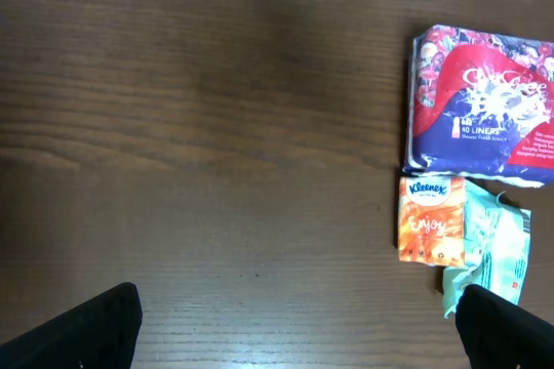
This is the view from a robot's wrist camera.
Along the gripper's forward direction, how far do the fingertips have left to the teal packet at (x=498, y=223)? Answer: about 0.172 m
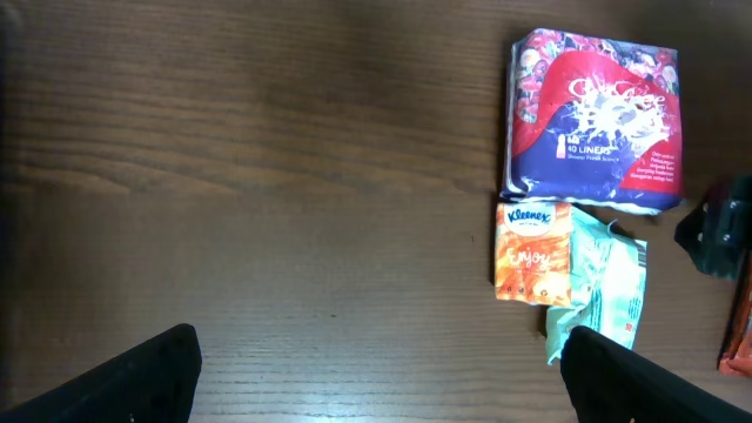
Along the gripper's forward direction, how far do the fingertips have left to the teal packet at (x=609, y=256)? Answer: about 0.171 m
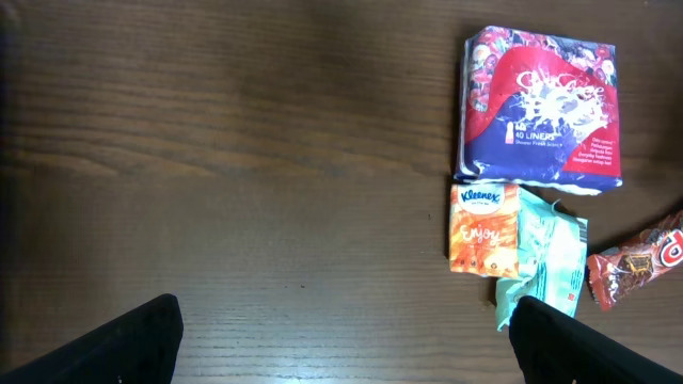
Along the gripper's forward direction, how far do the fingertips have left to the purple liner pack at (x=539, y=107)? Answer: about 0.196 m
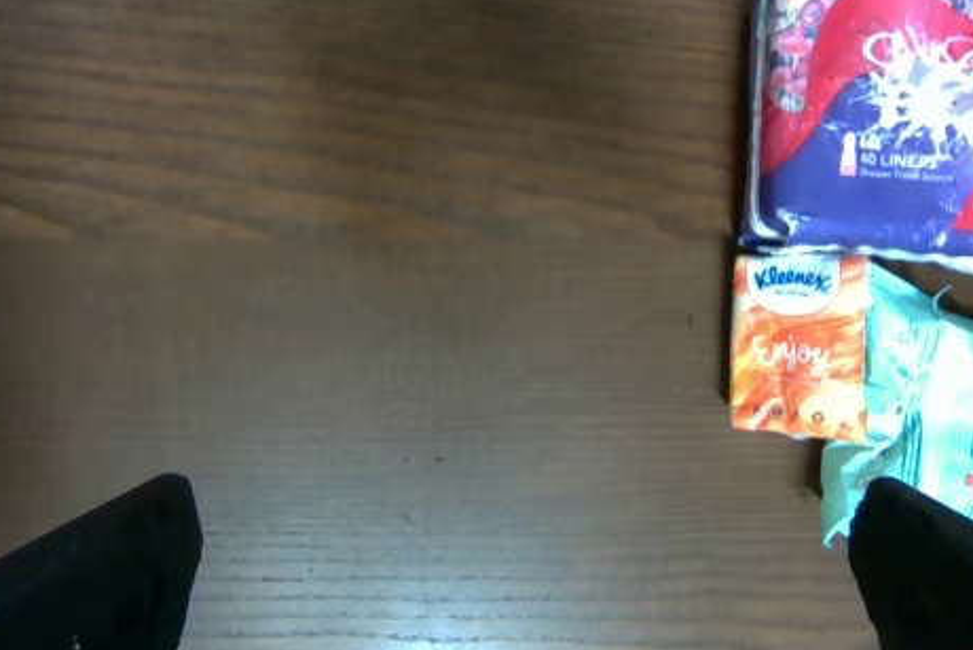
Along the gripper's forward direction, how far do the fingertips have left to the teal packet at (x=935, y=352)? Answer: about 0.172 m
